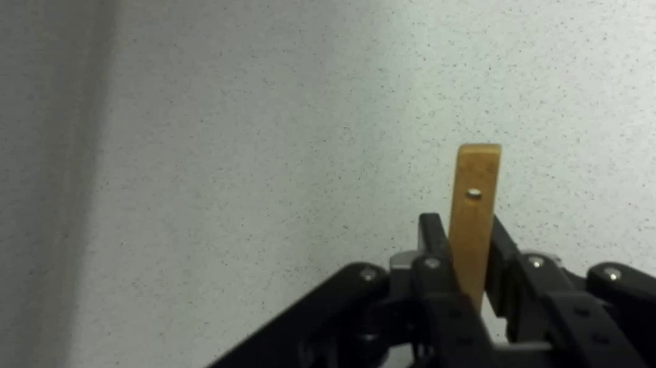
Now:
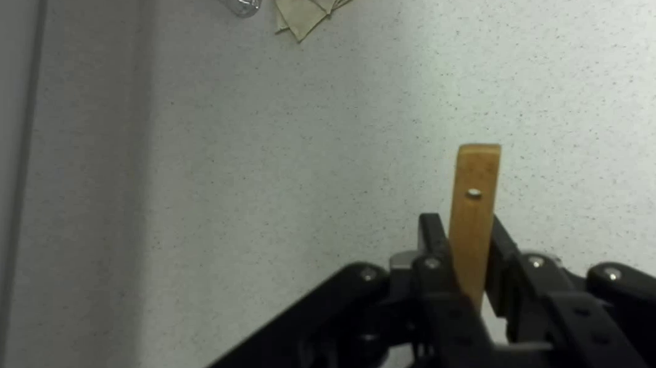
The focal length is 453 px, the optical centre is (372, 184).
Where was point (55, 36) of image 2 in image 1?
out of view
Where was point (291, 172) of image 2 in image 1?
[251, 117]
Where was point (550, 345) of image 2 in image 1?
on the gripper
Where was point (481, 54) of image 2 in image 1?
[456, 4]
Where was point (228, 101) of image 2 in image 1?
[192, 41]
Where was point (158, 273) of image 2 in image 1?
[105, 215]
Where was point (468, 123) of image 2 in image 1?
[436, 75]
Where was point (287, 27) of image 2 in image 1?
out of view
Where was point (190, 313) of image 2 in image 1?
[134, 257]
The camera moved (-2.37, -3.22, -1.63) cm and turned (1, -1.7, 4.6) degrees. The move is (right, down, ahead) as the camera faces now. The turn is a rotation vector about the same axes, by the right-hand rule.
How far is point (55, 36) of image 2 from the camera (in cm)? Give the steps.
In image 1: out of view, so can't triangulate
Depth by eye ≈ 47.1 cm
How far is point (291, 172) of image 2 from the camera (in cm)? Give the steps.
In image 1: (251, 117)
Lens distortion: small
With the camera's turn undone = (251, 117) rotated by (-1, 1.7, -4.6) degrees = (261, 135)
Disparity in y = 135 − 172 = -37 px
Pixels from centre = 135 − 184 = -49 px
Depth = (focal length × move down − pixels from centre × move ahead) / disparity = (453 × (-3.22) − (-49) × (-1.63)) / (-37) = (-1458.66 − 79.87) / (-37) = -1538.53 / (-37) = 41.6 cm
